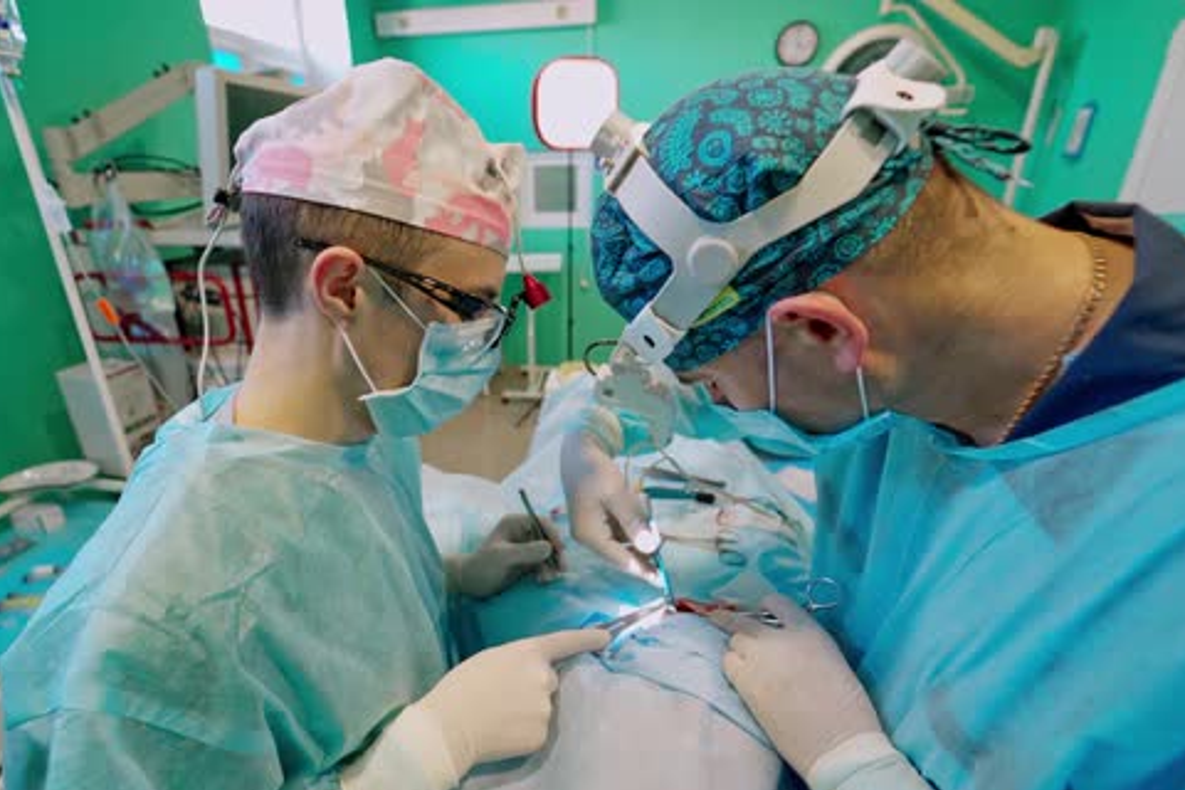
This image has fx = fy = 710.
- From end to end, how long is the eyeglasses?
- about 0.151 m
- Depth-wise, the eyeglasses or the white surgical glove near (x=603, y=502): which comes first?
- the eyeglasses
